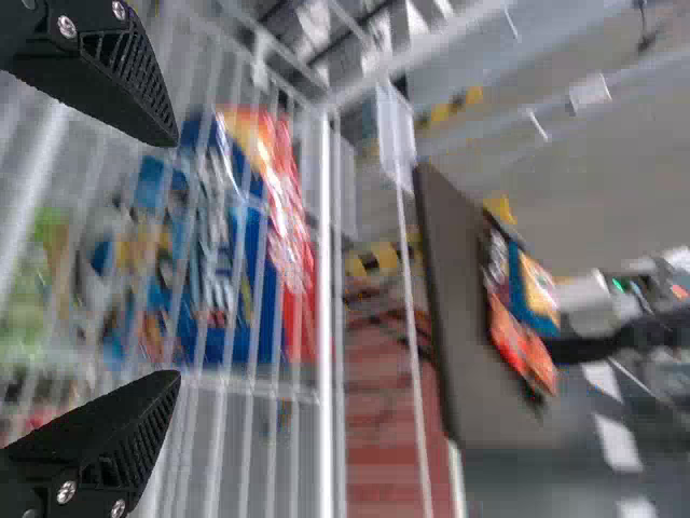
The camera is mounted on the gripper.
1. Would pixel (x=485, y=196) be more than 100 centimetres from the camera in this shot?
yes
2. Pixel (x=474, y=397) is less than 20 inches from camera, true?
no
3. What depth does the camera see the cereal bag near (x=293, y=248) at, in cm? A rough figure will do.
42 centimetres
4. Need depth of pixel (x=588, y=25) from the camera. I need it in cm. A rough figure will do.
163 centimetres
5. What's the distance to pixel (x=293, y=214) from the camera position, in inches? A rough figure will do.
17 inches
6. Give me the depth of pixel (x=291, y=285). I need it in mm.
412 millimetres
